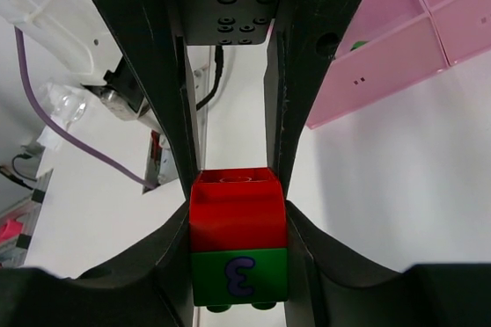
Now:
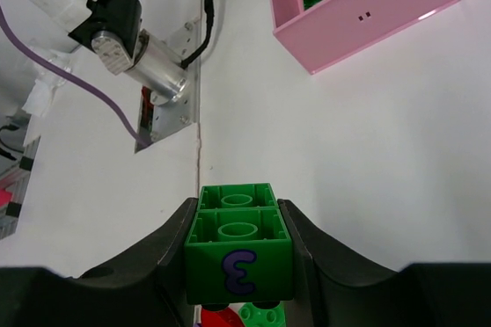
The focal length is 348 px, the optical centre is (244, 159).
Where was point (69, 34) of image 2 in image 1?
[83, 86]
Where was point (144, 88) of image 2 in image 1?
[153, 131]
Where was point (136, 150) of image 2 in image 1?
[144, 191]
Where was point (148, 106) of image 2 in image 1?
[157, 147]
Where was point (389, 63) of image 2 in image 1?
[383, 123]
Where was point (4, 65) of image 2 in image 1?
[23, 99]
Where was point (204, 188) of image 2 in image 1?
moved
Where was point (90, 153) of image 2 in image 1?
[100, 190]
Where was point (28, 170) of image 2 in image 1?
[39, 202]
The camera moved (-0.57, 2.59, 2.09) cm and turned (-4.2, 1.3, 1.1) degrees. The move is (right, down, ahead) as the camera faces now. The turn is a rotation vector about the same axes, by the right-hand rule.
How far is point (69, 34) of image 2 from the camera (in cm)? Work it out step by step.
In image 1: (83, 86)
Lens distortion: small
Without the rotation = (83, 86) rotated by (4.2, -1.3, -1.1) degrees = (69, 61)
Disparity in y = 61 − 34 = 27 px
Pixels from centre = 61 − 159 = -98 px
Depth = (focal length × move down − pixels from centre × move ahead) ÷ disparity = (348 × 2.59 − (-98) × 2.09) ÷ 27 = (901.32 − (-204.82)) ÷ 27 = 1106.14 ÷ 27 = 41.0 cm
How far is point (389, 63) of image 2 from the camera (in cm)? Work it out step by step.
In image 1: (383, 123)
Lens distortion: small
Without the rotation = (383, 123) rotated by (4.2, -1.3, -1.1) degrees = (374, 95)
Disparity in y = 95 − 63 = 32 px
Pixels from centre = 95 − 159 = -64 px
Depth = (focal length × move down − pixels from centre × move ahead) ÷ disparity = (348 × 2.59 − (-64) × 2.09) ÷ 32 = (901.32 − (-133.76)) ÷ 32 = 1035.08 ÷ 32 = 32.3 cm
